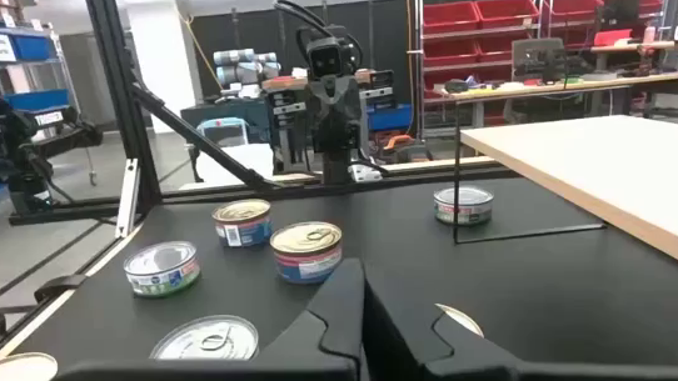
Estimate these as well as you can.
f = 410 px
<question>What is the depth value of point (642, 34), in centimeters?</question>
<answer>approximately 381.3 cm</answer>
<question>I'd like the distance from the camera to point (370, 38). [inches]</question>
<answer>approximately 176.0 in</answer>
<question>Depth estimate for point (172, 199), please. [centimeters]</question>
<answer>approximately 78.8 cm</answer>
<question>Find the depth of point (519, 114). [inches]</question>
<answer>approximately 136.6 in</answer>
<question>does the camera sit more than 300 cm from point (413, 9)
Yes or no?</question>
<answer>yes</answer>
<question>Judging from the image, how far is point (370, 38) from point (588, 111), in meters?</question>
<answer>approximately 2.243 m</answer>
